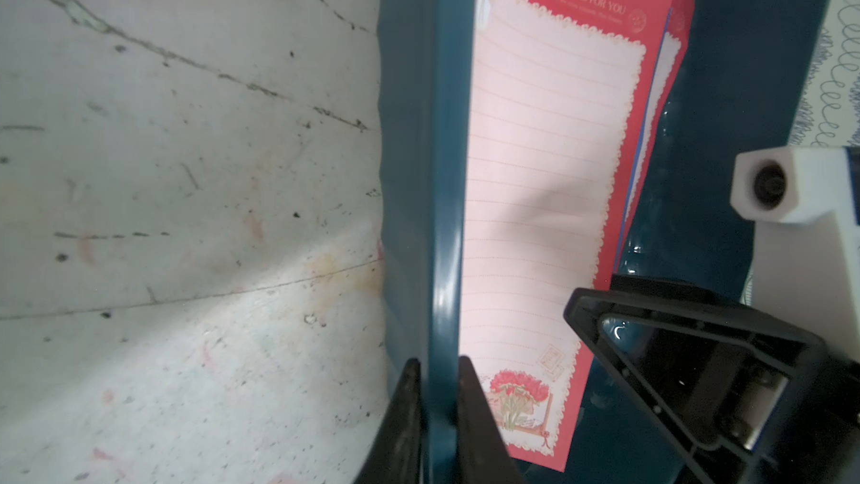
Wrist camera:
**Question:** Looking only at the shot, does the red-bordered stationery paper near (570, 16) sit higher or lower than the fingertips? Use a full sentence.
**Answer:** In the shot, the red-bordered stationery paper near (570, 16) appears higher than the fingertips.

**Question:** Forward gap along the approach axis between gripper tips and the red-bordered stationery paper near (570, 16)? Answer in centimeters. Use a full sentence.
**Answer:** Looking down the gripper's axis, the fingertips are behind the red-bordered stationery paper near (570, 16) by 9.5 cm.

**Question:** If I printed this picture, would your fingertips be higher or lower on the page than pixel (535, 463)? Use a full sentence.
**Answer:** In the picture, the fingertips appear higher than pixel (535, 463).

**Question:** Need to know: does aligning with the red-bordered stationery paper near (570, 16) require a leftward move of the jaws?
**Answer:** No.

